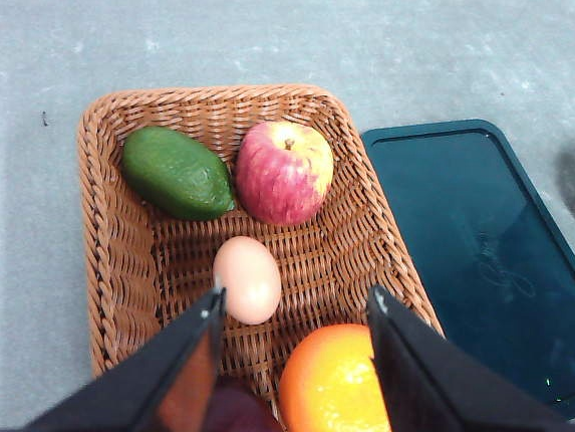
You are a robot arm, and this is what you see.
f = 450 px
wondering how long the green fruit is
Answer in cm. Answer in JSON.
Answer: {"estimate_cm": 8.5}
Estimate the apple seen at (284,161)'s real width, not how big it looks in the image. Answer in cm. Answer in JSON.
Answer: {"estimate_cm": 6.8}
Set the gripper width for the green fruit: how wide is it (cm)? Answer in JSON.
Answer: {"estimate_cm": 5.2}
closer to camera: the egg or the orange? Answer in JSON.
Answer: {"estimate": "orange"}
